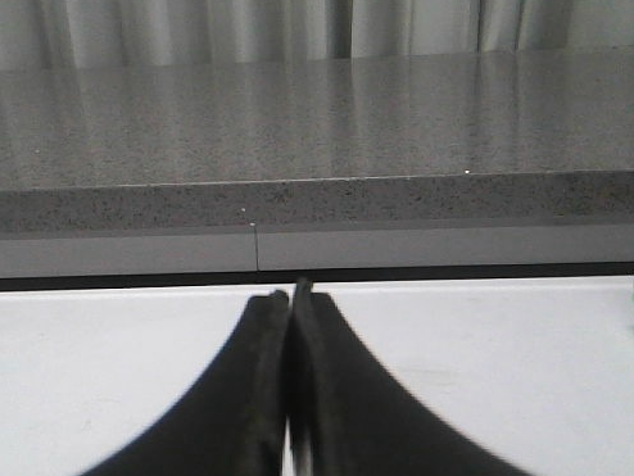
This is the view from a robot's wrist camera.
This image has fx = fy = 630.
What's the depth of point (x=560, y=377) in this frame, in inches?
16.9
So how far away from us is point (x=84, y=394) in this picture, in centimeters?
42.7
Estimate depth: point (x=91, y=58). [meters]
1.113
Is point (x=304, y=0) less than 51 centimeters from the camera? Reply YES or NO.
NO.
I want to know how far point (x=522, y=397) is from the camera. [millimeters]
413
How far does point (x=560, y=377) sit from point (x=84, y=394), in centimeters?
31.4
